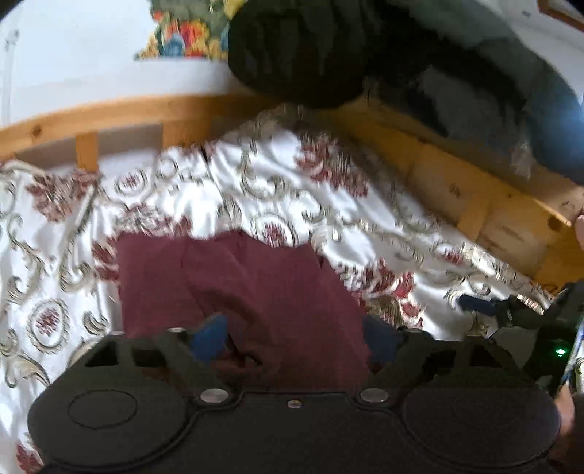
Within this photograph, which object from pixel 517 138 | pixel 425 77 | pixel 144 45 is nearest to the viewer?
pixel 517 138

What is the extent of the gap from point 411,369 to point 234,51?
0.458 metres

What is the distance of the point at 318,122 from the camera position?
1.733 feet

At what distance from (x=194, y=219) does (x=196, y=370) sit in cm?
33.7

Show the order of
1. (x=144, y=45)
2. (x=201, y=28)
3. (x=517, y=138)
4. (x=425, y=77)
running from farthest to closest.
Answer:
(x=201, y=28) > (x=144, y=45) > (x=425, y=77) > (x=517, y=138)

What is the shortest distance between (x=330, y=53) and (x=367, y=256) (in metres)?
0.306

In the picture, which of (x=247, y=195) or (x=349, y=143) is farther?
(x=349, y=143)

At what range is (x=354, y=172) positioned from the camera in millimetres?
490

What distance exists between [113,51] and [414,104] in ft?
1.980

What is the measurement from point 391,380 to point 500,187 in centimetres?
47.4

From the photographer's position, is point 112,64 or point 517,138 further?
point 112,64

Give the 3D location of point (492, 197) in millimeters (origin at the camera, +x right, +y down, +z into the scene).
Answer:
(353, -98, 390)

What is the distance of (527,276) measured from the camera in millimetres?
381

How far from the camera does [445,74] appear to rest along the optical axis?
0.320 meters

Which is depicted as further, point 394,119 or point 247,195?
point 394,119

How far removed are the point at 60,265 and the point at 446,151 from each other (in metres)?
0.660

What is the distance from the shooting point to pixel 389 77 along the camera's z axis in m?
0.397

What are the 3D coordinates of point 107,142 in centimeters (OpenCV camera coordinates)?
(-38.0, -22.1, 42.6)

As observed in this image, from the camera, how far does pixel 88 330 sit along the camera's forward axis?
23.3 centimetres

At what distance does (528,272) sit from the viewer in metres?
0.379

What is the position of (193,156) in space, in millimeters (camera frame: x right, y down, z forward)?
(-197, -183, 480)

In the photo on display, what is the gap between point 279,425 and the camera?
0.164ft

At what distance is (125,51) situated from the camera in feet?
1.209
